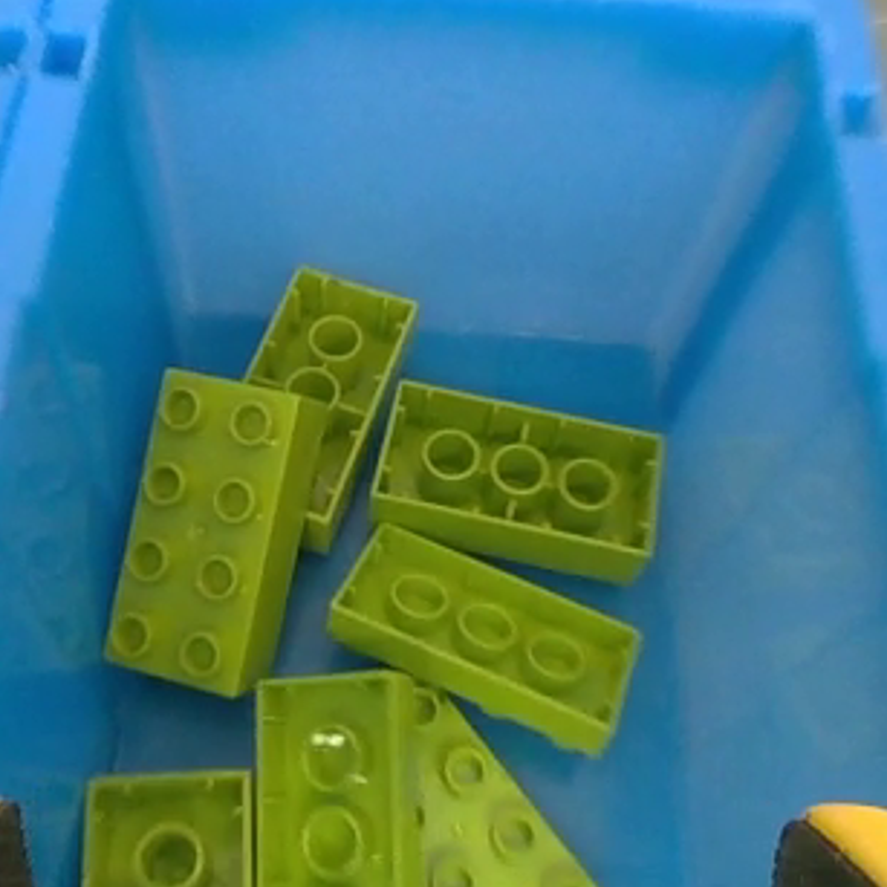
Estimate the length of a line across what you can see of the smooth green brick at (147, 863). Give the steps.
True size ~ 3.2 cm
Endpoints: (85, 863), (252, 863)
Size in the image = 252 - 85 = 167 px
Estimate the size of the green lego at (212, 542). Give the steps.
True size ~ 6.3 cm
Endpoints: (182, 683), (248, 384)
Size in the image = sqrt((248 - 182)**2 + (683 - 384)**2) = 306 px
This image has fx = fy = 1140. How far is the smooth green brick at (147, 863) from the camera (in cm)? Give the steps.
Distance from the camera = focal length * true size / size in the image = 1140 * 3.2 / 167 = 21.8 cm
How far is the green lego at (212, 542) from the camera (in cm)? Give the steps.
Distance from the camera = focal length * true size / size in the image = 1140 * 6.3 / 306 = 23.5 cm
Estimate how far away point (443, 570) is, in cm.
25.3
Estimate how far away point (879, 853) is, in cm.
7.9
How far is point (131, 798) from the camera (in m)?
0.22
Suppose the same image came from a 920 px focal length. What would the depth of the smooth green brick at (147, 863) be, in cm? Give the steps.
Distance from the camera = focal length * true size / size in the image = 920 * 3.2 / 167 = 17.6 cm
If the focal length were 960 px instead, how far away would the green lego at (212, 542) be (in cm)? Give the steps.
Distance from the camera = focal length * true size / size in the image = 960 * 6.3 / 306 = 19.8 cm
